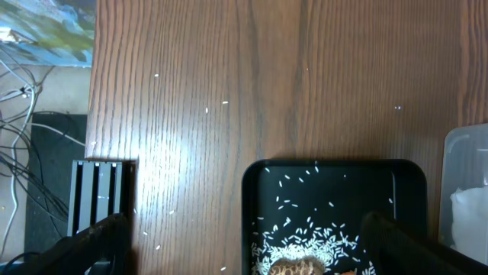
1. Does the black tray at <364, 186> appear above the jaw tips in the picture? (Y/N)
Y
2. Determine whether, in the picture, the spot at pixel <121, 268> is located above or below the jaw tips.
below
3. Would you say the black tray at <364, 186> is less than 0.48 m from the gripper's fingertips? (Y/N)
Y
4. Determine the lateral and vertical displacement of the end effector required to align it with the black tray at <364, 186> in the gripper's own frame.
right 0.139 m; down 0.104 m
